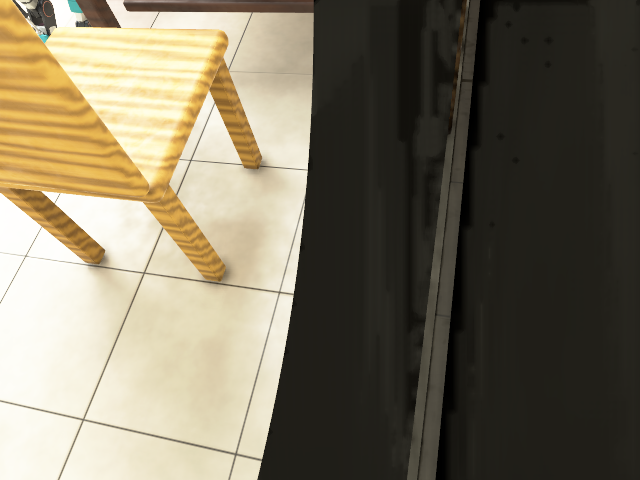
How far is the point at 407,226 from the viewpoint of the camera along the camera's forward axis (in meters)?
0.087

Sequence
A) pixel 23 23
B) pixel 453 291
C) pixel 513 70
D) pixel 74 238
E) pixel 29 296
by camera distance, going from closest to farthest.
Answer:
pixel 513 70, pixel 23 23, pixel 453 291, pixel 74 238, pixel 29 296

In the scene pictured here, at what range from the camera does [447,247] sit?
4.466ft

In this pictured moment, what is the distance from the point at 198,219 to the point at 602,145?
143.4cm

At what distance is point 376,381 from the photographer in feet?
0.201

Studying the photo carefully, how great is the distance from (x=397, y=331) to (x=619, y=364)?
0.089 m

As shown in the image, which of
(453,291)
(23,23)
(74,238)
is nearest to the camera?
(23,23)

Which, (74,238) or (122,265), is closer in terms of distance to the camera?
(74,238)

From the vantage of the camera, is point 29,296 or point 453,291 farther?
point 29,296

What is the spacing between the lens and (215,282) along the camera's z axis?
1414 millimetres

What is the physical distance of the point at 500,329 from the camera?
0.381 metres

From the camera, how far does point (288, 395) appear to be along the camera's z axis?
0.021 m

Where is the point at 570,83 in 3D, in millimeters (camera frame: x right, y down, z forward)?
(123, -77, 244)

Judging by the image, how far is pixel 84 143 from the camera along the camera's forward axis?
834mm

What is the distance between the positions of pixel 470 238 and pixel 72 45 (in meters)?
1.099

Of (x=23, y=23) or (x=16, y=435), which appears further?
(x=16, y=435)

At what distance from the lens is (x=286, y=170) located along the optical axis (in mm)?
1578

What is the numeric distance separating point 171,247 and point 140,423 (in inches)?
19.87

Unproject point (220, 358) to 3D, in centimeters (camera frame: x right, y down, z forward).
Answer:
(-26.1, 31.0, 129.9)

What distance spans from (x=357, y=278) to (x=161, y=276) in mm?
1493

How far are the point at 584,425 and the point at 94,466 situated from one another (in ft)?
4.324

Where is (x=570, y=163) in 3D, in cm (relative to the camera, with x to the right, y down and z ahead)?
(11.4, -3.5, 22.6)

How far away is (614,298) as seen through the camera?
0.500 ft
